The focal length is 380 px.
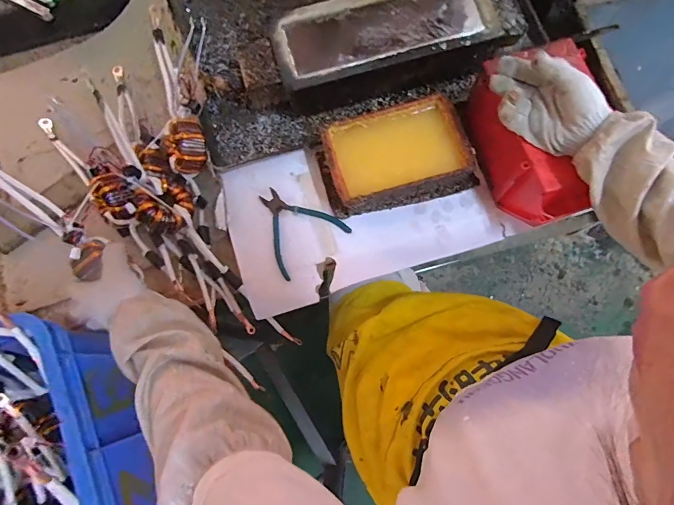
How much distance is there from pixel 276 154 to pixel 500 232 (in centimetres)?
38.1

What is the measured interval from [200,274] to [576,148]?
21.51 inches

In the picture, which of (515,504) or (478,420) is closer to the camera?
(515,504)

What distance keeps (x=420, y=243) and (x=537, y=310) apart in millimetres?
973

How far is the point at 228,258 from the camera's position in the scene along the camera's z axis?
1.953 feet

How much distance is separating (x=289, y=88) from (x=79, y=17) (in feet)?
1.45

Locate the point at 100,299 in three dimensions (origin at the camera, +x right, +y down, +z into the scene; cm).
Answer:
(-29.1, 5.9, 47.0)

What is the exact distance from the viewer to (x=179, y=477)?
0.30 metres

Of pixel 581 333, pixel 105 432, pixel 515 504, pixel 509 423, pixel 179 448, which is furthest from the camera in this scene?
pixel 581 333

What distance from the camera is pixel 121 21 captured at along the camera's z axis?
0.70 m

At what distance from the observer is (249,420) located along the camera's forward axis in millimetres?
363

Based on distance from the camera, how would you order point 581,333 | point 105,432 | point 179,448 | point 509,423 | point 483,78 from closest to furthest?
1. point 509,423
2. point 179,448
3. point 105,432
4. point 483,78
5. point 581,333

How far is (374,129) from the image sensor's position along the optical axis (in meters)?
0.57

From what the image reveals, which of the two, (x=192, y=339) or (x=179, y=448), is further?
(x=192, y=339)

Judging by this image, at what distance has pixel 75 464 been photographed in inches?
16.23

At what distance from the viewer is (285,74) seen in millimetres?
575

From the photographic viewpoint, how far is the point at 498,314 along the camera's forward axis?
54.6 cm

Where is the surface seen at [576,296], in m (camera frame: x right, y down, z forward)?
(0.861, 0.159, 1.326)

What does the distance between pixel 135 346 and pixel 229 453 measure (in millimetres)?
171

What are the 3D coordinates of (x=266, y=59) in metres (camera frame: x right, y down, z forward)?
(-0.108, -0.296, 0.586)

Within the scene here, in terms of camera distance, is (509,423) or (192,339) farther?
(192,339)

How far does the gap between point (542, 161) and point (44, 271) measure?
772 mm

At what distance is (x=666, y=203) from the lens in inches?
15.22
